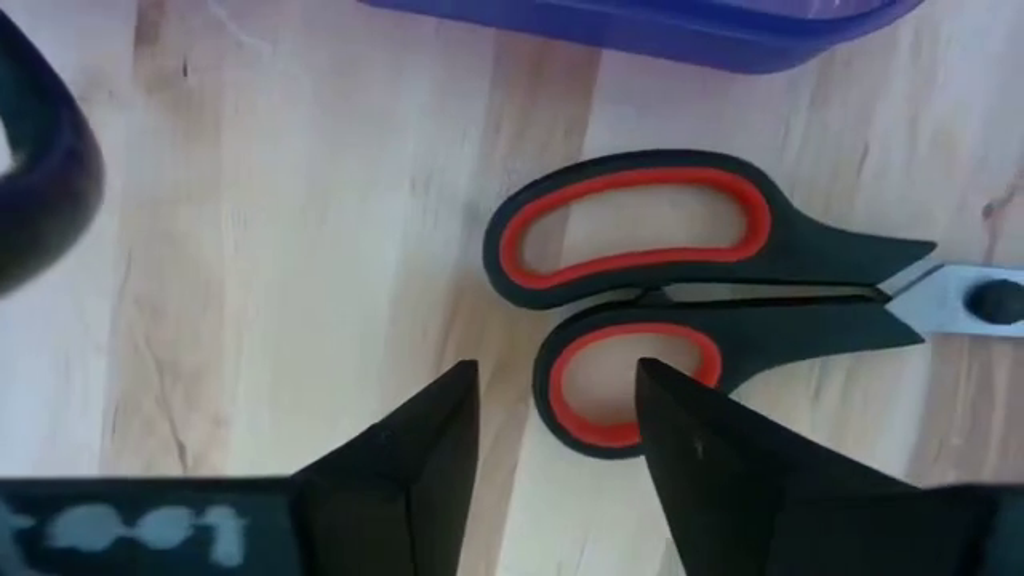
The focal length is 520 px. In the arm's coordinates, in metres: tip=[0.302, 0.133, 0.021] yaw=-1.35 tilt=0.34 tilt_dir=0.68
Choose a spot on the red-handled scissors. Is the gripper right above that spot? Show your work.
Red-handled scissors: at (925, 296)
Where the gripper would land: (569, 366)
Gap right in the picture ≈ 0.084 m
Gap up in the picture ≈ 0.017 m
Picture right, in the arm's axes = (cos(yaw), sin(yaw)) = (cos(-1.35), sin(-1.35)) = (0.219, -0.976)
Picture up, in the arm's axes = (-sin(yaw), cos(yaw)) = (0.976, 0.219)
Move = gap right × picture right + gap up × picture up = 0.084 × (0.219, -0.976) + 0.017 × (0.976, 0.219) = (0.035, -0.078) m
New position = tip + move = (0.302, 0.133) + (0.035, -0.078) = (0.337, 0.055) m
Length of the move = √(0.035² + (-0.078)²) = 0.085 m
Lined up (within 0.02 m)? 0.085 ≥ 0.02, so no
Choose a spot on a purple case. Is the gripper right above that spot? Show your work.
Purple case: at (752, 37)
Where the gripper would land: (569, 366)
Gap right in the picture ≈ 0.034 m
Gap up in the picture ≈ 0.064 m
Picture right, in the arm's axes = (cos(yaw), sin(yaw)) = (cos(-1.35), sin(-1.35)) = (0.219, -0.976)
Picture up, in the arm's axes = (-sin(yaw), cos(yaw)) = (0.976, 0.219)
Move = gap right × picture right + gap up × picture up = 0.034 × (0.219, -0.976) + 0.064 × (0.976, 0.219) = (0.070, -0.019) m
New position = tip + move = (0.302, 0.133) + (0.070, -0.019) = (0.372, 0.114) m
Length of the move = √(0.070² + (-0.019)²) = 0.073 m
Lined up (within 0.02 m)? 0.073 ≥ 0.02, so no
